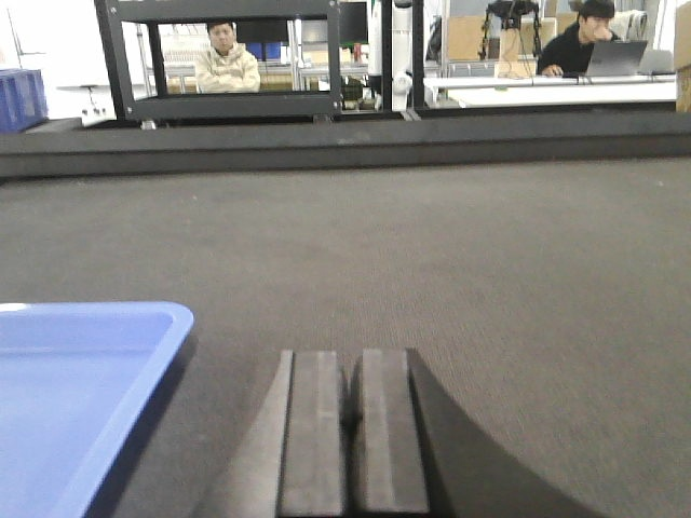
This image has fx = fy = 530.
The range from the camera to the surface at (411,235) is 0.642 metres.
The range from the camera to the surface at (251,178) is 0.917 metres.
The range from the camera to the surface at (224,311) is 0.480 metres.
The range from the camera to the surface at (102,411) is 0.349 metres.
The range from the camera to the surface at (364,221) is 0.697 metres.
